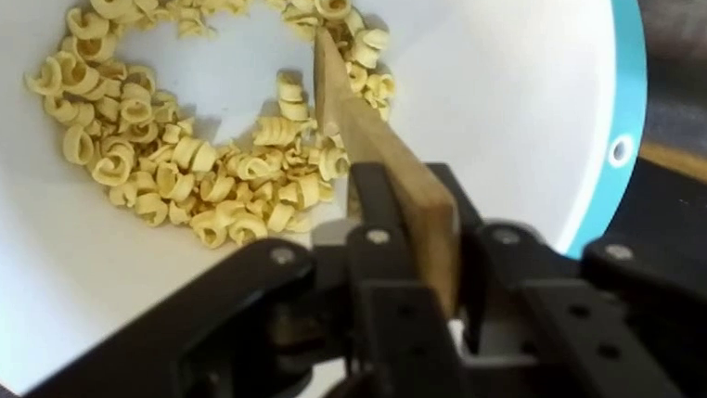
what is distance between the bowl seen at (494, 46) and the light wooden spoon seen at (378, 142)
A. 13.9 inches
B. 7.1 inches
B. 7.1 inches
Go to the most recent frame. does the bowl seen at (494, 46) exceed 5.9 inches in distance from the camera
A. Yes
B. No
A. Yes
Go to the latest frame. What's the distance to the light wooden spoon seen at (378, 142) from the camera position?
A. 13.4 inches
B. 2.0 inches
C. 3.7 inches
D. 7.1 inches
D. 7.1 inches
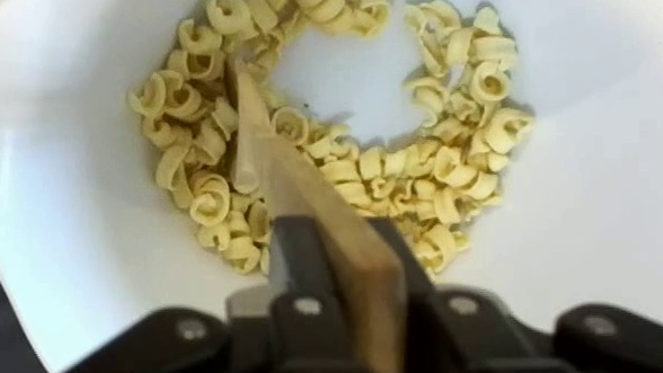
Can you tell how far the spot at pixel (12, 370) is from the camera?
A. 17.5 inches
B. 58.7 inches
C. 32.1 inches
A. 17.5 inches
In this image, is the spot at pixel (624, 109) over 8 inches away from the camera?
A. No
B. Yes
B. Yes
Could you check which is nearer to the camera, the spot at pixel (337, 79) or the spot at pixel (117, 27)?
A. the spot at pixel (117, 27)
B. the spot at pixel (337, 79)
A. the spot at pixel (117, 27)
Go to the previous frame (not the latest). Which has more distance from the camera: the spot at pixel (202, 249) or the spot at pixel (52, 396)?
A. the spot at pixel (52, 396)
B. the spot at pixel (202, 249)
B. the spot at pixel (202, 249)
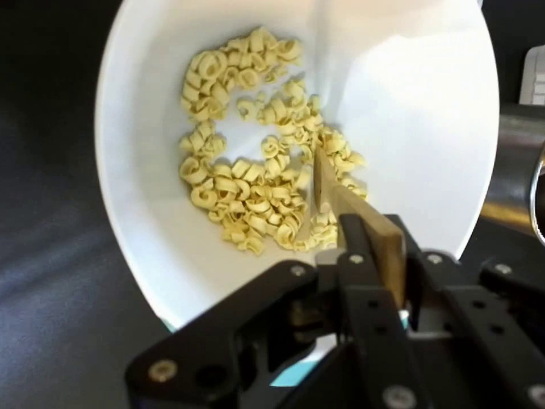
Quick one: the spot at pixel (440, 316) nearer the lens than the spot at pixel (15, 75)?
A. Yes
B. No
A. Yes
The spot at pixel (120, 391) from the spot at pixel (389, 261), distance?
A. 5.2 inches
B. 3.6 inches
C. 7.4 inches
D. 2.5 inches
B. 3.6 inches
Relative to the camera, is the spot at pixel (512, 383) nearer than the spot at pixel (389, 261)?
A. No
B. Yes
B. Yes
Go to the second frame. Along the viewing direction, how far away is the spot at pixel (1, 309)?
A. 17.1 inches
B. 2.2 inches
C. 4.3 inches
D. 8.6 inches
A. 17.1 inches
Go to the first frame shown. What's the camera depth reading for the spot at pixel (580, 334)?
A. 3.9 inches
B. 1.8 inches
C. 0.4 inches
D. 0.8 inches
A. 3.9 inches
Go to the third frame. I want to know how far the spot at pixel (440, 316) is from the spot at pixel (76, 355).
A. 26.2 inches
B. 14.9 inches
B. 14.9 inches
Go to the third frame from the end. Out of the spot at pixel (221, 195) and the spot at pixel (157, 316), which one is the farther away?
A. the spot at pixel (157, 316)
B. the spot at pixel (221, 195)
B. the spot at pixel (221, 195)
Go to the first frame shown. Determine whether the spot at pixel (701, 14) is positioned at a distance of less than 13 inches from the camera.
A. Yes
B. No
B. No
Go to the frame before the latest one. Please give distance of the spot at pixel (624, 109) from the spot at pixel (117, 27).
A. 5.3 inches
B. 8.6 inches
B. 8.6 inches
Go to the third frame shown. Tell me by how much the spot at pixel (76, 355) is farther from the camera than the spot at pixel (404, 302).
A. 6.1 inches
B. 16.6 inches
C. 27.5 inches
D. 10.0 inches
D. 10.0 inches
